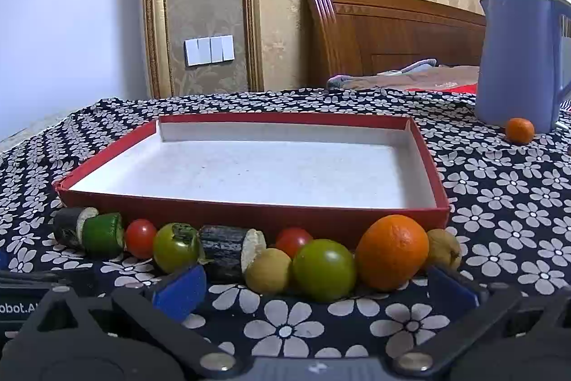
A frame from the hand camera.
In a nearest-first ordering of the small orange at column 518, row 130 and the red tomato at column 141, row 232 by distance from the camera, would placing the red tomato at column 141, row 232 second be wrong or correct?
wrong
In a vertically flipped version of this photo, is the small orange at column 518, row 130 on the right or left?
right
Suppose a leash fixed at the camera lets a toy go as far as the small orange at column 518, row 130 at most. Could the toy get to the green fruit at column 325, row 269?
yes
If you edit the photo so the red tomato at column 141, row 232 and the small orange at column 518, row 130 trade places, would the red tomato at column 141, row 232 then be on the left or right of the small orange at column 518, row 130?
right
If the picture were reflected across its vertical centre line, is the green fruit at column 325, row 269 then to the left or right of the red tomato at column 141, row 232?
left
